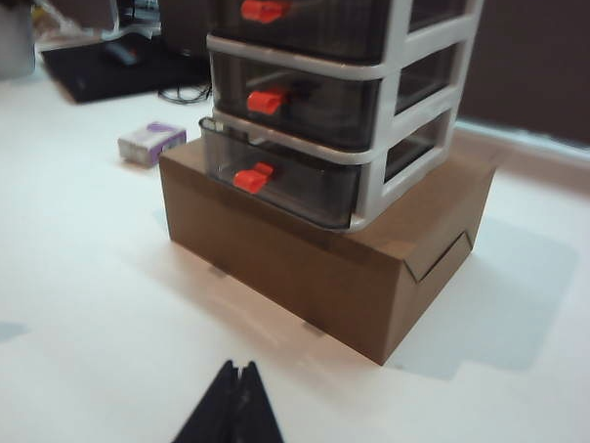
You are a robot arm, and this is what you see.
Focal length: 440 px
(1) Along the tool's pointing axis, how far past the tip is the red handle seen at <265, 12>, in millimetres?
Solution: 200
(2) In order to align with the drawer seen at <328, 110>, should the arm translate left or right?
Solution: right
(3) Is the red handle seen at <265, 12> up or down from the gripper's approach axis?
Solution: up
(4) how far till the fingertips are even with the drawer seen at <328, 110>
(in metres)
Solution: 0.182
